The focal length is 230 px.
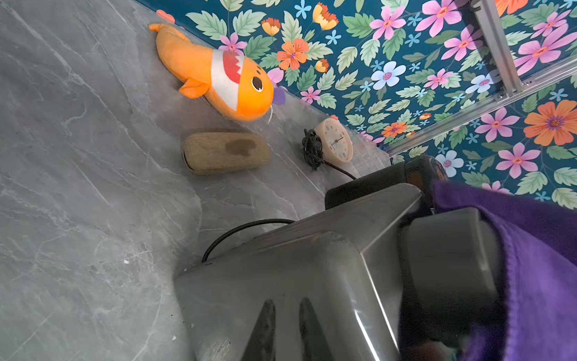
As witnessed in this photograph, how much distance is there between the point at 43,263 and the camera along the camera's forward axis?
0.780 ft

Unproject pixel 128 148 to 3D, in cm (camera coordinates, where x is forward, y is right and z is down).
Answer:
(32.2, -22.0, -4.1)

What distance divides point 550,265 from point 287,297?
0.479ft

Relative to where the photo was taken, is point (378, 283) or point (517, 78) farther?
point (517, 78)

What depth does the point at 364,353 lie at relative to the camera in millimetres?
112

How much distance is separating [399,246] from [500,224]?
57mm

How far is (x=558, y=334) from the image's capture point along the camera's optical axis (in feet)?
0.356

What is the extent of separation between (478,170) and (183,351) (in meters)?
0.894

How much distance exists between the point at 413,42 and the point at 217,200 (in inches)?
21.85

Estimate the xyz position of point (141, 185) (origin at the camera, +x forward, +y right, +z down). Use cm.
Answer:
(31.8, -19.9, 0.6)

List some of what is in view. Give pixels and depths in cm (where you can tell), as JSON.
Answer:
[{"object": "coiled black cord", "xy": [312, 148]}, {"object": "tan case", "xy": [227, 152], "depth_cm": 38.1}, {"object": "small clock", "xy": [333, 143], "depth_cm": 61.4}]

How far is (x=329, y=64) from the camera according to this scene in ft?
1.904

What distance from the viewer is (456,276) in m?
0.125

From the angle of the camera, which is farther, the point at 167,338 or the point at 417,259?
the point at 167,338

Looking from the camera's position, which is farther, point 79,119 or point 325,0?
point 325,0

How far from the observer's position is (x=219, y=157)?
0.369 metres

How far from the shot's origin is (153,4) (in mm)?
429

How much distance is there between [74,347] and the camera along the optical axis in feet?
0.764
